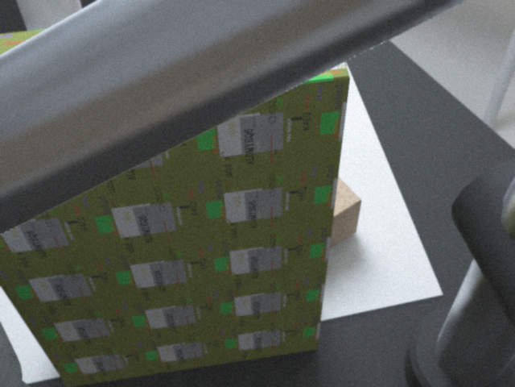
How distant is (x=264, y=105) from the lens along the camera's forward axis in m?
0.310

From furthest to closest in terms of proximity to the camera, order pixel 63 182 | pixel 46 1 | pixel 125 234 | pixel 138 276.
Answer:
pixel 46 1 → pixel 138 276 → pixel 125 234 → pixel 63 182

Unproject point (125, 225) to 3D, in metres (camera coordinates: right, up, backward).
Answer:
(-0.069, -0.017, -0.368)

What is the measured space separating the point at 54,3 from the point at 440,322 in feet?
1.445

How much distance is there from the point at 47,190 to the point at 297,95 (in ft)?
0.445

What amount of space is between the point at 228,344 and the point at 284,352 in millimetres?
51

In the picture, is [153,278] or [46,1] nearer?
[153,278]

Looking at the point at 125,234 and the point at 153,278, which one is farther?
the point at 153,278

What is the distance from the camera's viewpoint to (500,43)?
5.690ft

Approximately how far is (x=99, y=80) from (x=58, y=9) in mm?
512

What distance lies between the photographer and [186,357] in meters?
0.516

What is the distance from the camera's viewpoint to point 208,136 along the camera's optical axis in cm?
32.1

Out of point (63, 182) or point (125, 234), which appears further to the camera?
point (125, 234)

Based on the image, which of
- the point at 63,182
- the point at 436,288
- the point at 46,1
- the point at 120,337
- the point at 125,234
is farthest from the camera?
the point at 46,1

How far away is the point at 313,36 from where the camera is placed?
0.607ft

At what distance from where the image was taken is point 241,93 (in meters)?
0.194

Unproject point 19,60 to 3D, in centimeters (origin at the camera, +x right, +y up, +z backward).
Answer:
(-6.7, 3.7, -19.9)

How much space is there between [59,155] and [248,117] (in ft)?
0.427

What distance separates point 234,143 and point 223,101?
0.134 metres

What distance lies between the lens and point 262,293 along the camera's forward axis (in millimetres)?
452

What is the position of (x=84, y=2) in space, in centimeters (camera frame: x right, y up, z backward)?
(-26.7, 29.5, -109.6)

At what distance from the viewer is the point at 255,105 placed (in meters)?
0.203

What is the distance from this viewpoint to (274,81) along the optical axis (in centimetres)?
19.5
